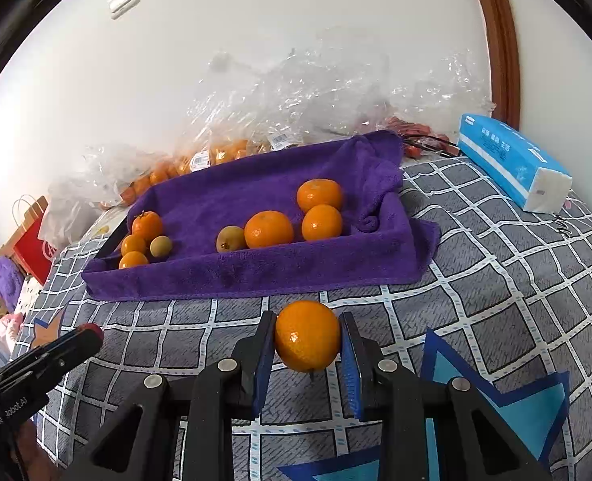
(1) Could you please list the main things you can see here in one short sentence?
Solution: I can see a black gripper, orange and brownish-green fruits, a purple towel, clear plastic bags, a blue and white box, a red bag and a patterned grey tablecloth.
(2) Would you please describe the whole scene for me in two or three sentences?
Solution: A black two-fingered gripper has an orange fruit between its jaws, above a table covered with a grey, grid-patterned cloth that has blue star shapes on it. Behind it, a purple towel holds more orange fruits and a couple of brownish-green ones. Clear plastic bags, some with orange fruit inside, and a blue and white box sit towards the back, in front of a pale wall.
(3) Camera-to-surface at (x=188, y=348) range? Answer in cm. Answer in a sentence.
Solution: I'd say 15.2 cm.
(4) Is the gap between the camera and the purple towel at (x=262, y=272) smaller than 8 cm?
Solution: No
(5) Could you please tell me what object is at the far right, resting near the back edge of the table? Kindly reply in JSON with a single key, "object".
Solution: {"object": "blue and white box"}
